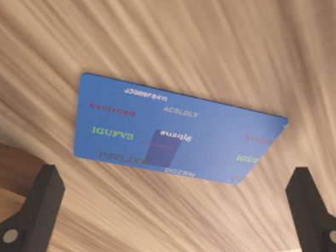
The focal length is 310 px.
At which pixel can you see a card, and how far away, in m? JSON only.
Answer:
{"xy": [170, 130], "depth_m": 0.135}

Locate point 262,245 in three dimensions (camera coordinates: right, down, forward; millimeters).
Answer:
(69, 86, 228)

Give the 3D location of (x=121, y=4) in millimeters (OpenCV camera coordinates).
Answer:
(-14, -37, 93)

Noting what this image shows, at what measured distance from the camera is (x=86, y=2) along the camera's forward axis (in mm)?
93

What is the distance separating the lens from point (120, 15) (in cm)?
9.6

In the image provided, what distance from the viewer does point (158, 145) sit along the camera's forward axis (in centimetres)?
14.3

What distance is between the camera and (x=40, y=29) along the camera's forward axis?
0.10 m

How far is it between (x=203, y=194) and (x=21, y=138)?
9.7 centimetres

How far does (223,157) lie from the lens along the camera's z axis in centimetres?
14.8

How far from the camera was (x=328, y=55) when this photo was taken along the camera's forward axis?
0.338 ft

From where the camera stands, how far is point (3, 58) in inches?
4.36

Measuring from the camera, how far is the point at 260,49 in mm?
103
